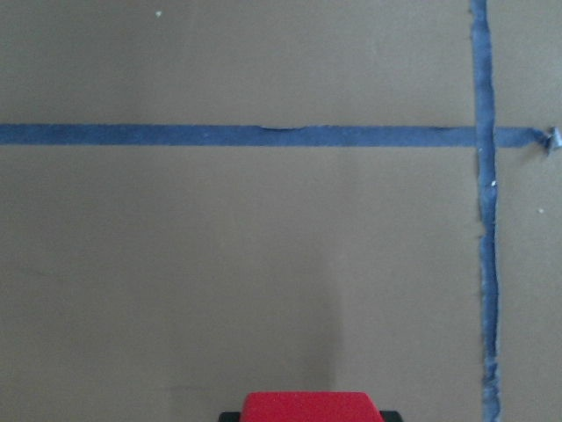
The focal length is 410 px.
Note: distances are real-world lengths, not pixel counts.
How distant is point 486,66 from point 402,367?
0.15 meters

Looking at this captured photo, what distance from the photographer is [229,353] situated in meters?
0.19

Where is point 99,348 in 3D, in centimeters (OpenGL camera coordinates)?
(-8.3, -6.1, -18.5)

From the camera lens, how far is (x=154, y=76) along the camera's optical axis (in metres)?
0.20

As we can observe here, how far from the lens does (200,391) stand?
185mm

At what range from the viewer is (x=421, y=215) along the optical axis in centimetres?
19.7

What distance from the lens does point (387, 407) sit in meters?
0.19

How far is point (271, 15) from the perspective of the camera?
0.669ft

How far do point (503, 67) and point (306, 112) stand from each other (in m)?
0.10

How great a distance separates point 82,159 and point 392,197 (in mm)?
149

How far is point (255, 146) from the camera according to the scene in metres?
0.20

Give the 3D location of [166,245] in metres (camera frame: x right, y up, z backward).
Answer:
(-0.054, -0.015, -0.191)

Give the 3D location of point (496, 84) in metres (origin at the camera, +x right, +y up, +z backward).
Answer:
(0.108, 0.064, -0.204)

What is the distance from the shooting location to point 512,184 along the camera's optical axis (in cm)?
20.0

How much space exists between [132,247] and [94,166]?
43 millimetres

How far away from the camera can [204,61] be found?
200 mm

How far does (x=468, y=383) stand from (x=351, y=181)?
10.9 cm

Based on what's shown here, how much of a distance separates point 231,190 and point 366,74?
0.290 feet
